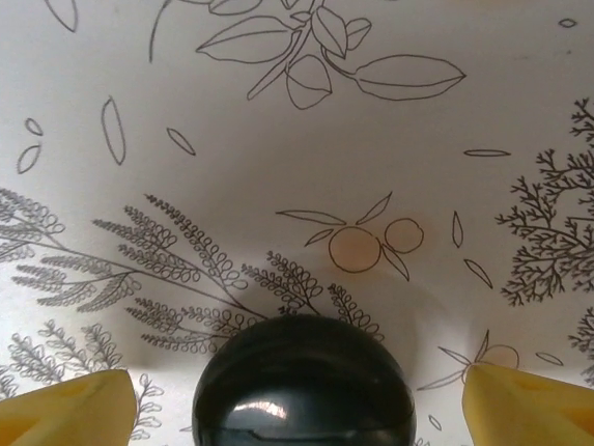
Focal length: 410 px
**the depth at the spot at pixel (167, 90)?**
approx. 3.1 inches

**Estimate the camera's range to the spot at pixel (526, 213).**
approx. 3.4 inches

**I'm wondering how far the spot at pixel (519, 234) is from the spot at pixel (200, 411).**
approx. 3.1 inches

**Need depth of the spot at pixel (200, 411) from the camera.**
approx. 3.4 inches

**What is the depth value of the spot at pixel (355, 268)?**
approx. 3.6 inches

